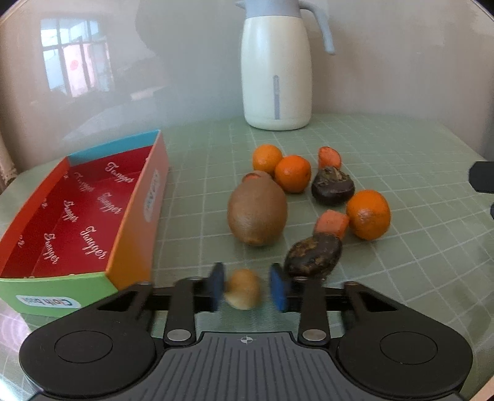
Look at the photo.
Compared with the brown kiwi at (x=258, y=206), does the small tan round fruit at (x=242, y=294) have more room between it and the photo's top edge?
Yes
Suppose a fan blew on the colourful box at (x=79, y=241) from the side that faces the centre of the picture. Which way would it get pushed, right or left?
Left
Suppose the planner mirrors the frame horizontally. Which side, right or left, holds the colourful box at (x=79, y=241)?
Right
